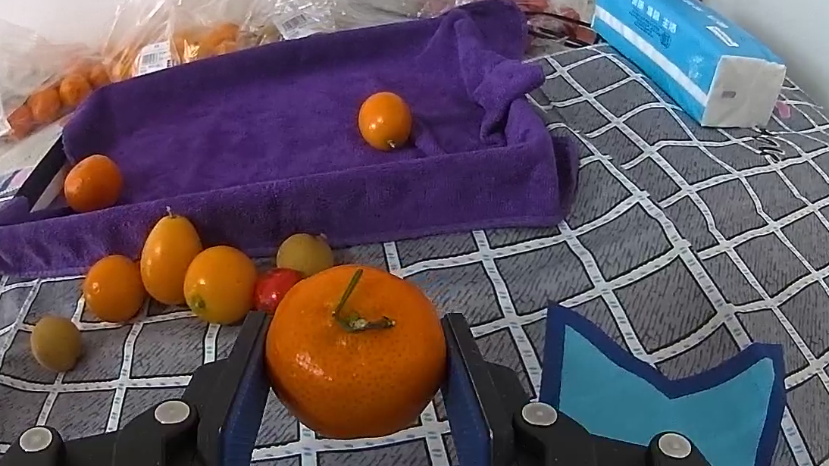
Q: Copying the photo's arrangement of the blue tissue pack and the stemmed mandarin at pixel (x=355, y=349) onto a shelf, which side would the stemmed mandarin at pixel (x=355, y=349) occupy, right or left?
A: left
Q: Counting objects from the left edge of the photo, would the blue tissue pack be counted before the stemmed mandarin at pixel (x=355, y=349)?
A: no
Q: If pixel rows were numbered from the bottom of the photo upward, which of the blue tissue pack or the stemmed mandarin at pixel (x=355, y=349) would sit on a higher-numbered row?
A: the blue tissue pack
Q: Where would the purple towel at pixel (x=270, y=138) land, bottom or top, once the image is given a quarter-turn counterclockwise?
A: bottom
Q: Using a depth slice that isolates whichever of the stemmed mandarin at pixel (x=355, y=349) and the blue tissue pack is nearer, would the slice contain the blue tissue pack?
A: no
